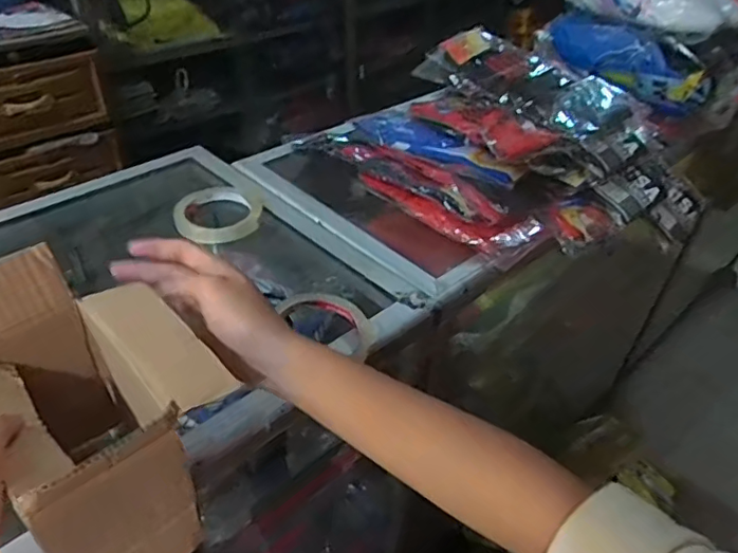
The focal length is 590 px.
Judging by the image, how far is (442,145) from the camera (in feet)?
2.503

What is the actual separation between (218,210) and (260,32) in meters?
1.614

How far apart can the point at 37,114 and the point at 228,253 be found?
3.736 ft

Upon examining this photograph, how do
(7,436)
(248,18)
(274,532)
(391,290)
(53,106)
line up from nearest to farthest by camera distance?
(7,436), (391,290), (274,532), (53,106), (248,18)

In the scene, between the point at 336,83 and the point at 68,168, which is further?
the point at 336,83

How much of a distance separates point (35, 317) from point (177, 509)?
0.490 ft

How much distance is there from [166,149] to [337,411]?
1756 mm

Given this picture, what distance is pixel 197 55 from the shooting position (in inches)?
78.91

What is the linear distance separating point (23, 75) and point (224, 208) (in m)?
1.078

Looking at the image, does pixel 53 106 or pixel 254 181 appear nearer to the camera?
pixel 254 181

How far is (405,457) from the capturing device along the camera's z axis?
1.251 feet

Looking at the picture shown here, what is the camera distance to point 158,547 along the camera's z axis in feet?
1.184

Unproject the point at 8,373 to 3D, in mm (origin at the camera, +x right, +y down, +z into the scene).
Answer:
(-222, 60, 362)

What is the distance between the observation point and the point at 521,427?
1.419 m

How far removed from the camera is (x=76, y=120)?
1563 millimetres

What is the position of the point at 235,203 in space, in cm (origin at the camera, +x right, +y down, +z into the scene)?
(-15.8, -8.6, 70.2)

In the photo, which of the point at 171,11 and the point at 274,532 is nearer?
the point at 274,532

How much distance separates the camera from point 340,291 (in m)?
0.593

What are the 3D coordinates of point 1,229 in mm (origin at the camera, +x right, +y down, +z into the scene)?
(-467, -59, 749)

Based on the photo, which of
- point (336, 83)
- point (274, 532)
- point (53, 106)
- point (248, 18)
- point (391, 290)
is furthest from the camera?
point (336, 83)

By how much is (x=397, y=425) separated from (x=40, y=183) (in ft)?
5.033

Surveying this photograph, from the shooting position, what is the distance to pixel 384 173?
2.403 feet

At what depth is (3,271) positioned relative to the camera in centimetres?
35.6
